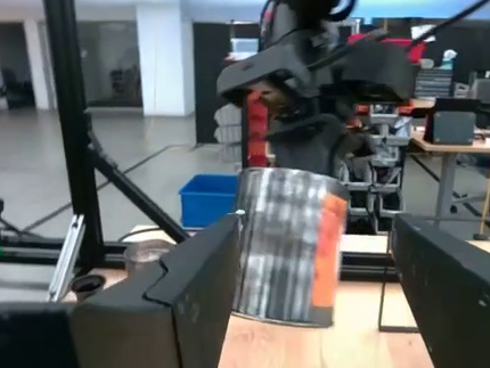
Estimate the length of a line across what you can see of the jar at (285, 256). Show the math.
Actual size ≈ 8.6 cm
Endpoints: (278, 323), (296, 170)
Size in the image = √((296 - 278)² + (323 - 170)²) = 154 px
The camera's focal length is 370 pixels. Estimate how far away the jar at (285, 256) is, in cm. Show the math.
Distance from the camera = focal length · actual size / size in the image = 370 · 8.6 / 154 = 20.7 cm
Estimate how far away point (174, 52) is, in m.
5.03
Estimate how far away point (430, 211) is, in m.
3.01
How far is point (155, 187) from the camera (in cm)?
345.4
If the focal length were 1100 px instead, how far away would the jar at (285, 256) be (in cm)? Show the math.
Distance from the camera = focal length · actual size / size in the image = 1100 · 8.6 / 154 = 61.4 cm
